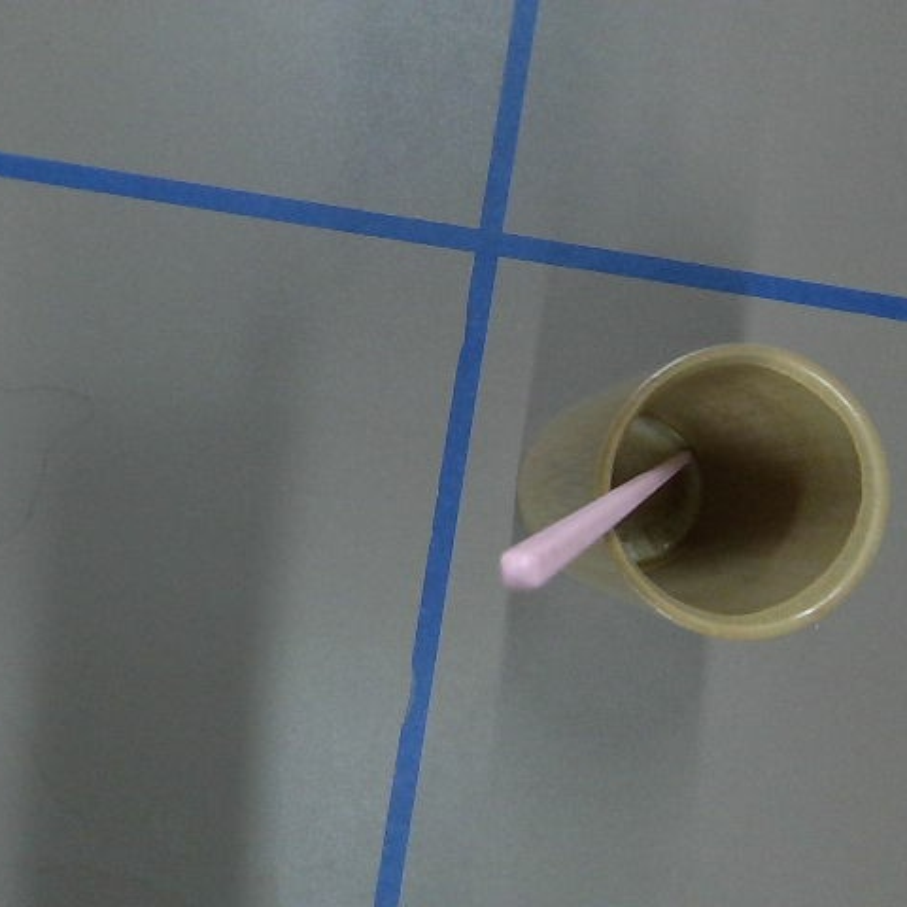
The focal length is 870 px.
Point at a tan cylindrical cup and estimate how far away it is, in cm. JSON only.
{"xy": [747, 548], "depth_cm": 29.9}
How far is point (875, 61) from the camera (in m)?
0.38
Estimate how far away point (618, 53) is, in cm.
37.3
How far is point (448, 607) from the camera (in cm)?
36.5
